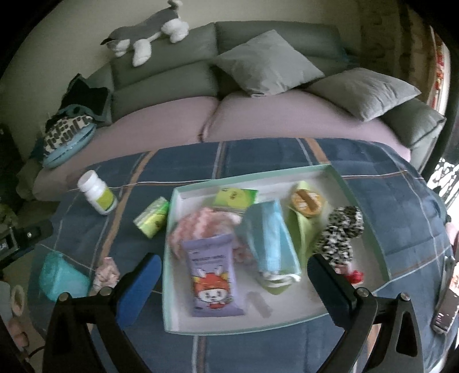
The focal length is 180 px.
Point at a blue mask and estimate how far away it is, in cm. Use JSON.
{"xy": [269, 244], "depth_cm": 17.8}
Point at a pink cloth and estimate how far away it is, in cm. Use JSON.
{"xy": [200, 226], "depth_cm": 23.3}
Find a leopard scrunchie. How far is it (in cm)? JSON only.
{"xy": [341, 229], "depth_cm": 19.9}
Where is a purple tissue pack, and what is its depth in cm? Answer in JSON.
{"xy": [210, 275], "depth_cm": 19.0}
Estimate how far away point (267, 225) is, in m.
0.180
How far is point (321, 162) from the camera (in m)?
0.329
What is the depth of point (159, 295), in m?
0.207
